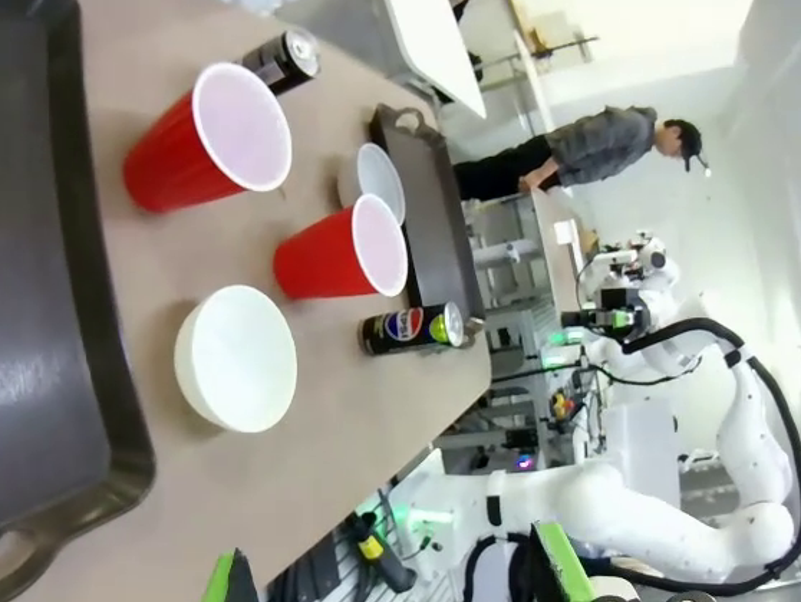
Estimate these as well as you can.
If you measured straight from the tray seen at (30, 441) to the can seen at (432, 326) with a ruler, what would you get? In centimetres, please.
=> About 42.3 cm apart.
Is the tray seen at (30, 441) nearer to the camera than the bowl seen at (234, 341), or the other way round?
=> Pretty sure it's the tray.
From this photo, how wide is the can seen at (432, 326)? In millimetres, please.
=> My estimate is 46 mm.
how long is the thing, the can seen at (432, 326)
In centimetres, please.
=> Roughly 12.4 cm.
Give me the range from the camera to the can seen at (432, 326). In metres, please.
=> The depth is 0.576 m.
